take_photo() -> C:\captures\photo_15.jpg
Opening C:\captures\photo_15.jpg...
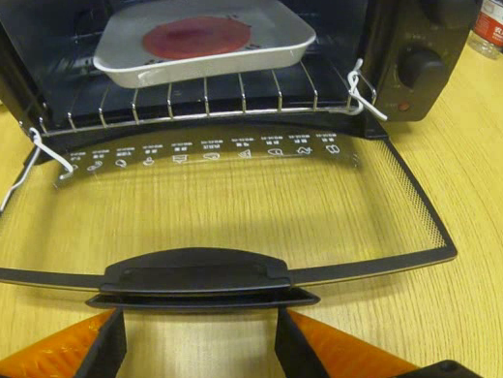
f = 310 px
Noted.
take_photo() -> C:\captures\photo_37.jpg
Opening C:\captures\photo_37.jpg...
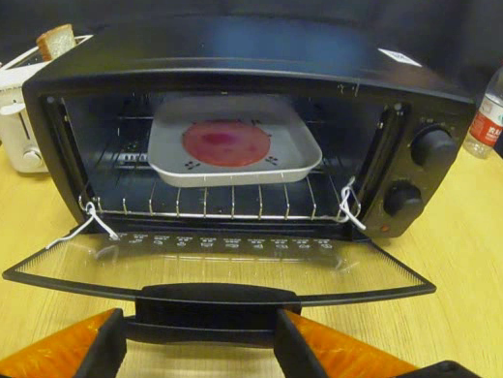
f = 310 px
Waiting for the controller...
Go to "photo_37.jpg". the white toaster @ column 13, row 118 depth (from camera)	24 cm
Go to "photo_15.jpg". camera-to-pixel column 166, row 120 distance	17 cm
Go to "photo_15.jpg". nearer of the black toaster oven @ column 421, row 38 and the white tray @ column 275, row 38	The black toaster oven
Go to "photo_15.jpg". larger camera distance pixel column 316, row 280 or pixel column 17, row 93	Pixel column 17, row 93
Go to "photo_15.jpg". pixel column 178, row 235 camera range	18 cm
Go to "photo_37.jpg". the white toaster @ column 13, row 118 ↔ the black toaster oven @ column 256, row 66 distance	25 cm
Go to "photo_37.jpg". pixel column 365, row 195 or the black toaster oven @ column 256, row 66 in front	The black toaster oven @ column 256, row 66
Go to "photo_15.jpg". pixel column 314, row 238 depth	19 cm
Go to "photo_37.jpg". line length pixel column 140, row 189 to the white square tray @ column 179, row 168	4 cm
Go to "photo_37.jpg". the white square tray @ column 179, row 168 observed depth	26 cm
